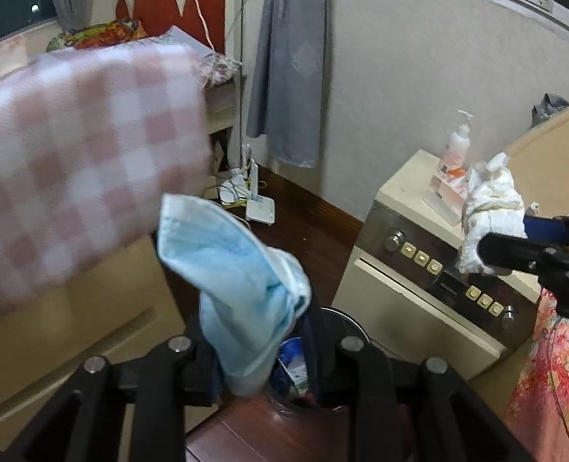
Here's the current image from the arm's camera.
(1) Camera-to-pink checked cloth at (40, 162) range?
Solution: 8.4cm
(2) Estimate the distance between the camera and the dark round trash bin at (295, 375).
Solution: 63.7cm
(3) How far back from the dark control panel at (435, 264) is the spot at (233, 117) along the optical axis?
Solution: 62.0cm
(4) Checking: how far is the crumpled blue face mask at (235, 278) from my camera right now?
Solution: 7.3cm
